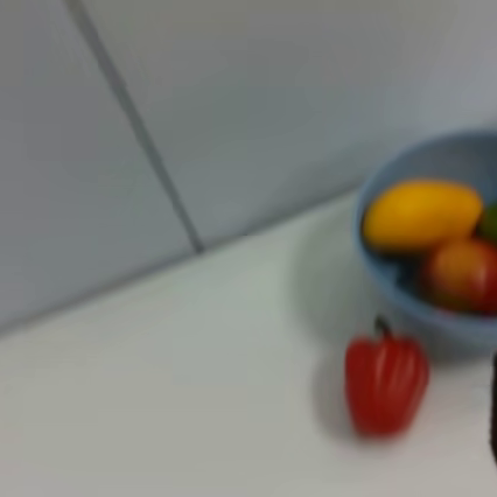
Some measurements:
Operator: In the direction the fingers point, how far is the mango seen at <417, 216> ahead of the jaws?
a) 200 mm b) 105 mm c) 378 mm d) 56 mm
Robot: c
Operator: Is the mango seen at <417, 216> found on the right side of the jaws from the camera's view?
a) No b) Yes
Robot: b
